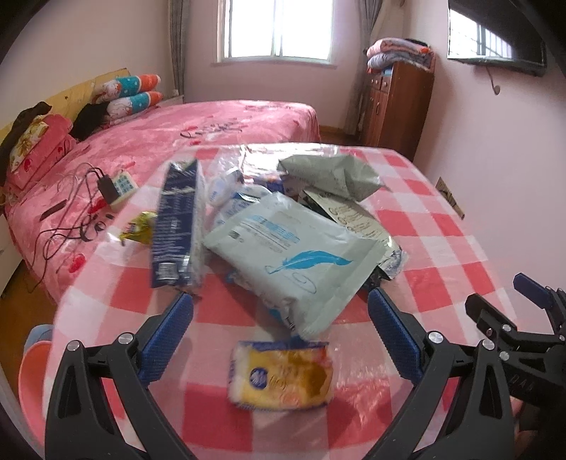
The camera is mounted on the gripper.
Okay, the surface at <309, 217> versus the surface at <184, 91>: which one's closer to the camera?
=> surface at <309, 217>
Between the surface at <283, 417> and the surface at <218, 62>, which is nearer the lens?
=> surface at <283, 417>
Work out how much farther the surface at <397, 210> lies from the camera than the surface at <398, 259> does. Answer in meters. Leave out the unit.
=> 0.116
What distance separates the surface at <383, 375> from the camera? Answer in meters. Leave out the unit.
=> 0.139
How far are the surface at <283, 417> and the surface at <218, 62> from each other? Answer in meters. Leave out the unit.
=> 3.065
